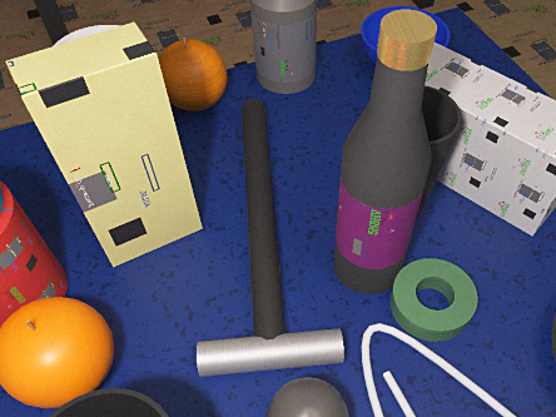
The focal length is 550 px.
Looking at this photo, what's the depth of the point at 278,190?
0.535 m
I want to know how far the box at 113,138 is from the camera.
0.394 m
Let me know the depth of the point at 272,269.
0.449 m
